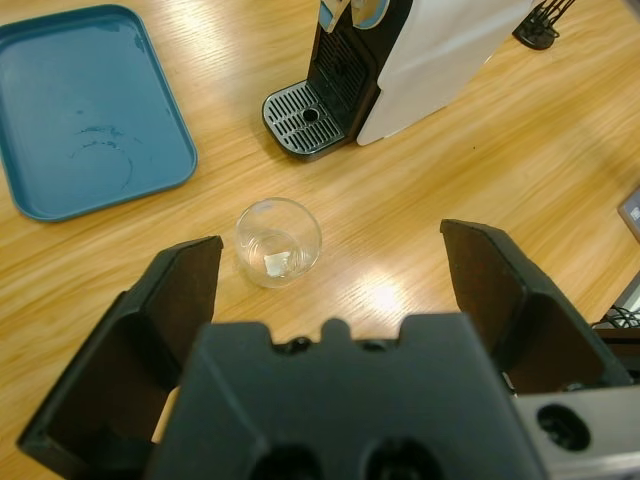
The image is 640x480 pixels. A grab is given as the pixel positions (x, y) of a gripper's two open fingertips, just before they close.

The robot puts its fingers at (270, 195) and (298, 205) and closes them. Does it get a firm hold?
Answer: No

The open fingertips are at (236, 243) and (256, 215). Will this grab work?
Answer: No

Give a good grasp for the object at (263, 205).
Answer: [[229, 223], [263, 235]]

